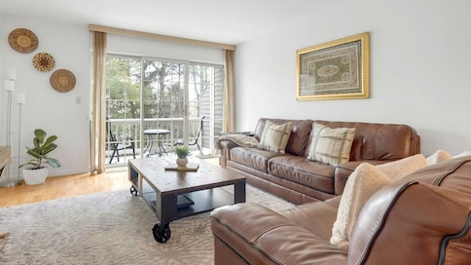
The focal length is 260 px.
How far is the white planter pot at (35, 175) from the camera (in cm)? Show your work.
Edges: (22, 175), (48, 175)
Physical size ≈ 34.9 cm
Apparent size = 48 − 22 = 26 px
Depth = focal length × physical size ÷ apparent size = 260 × 34.9 ÷ 26 = 349.0 cm
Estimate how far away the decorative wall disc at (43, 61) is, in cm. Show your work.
Edges: (32, 62), (55, 62)
Physical size ≈ 34.6 cm
Apparent size = 55 − 32 = 23 px
Depth = focal length × physical size ÷ apparent size = 260 × 34.6 ÷ 23 = 391.1 cm
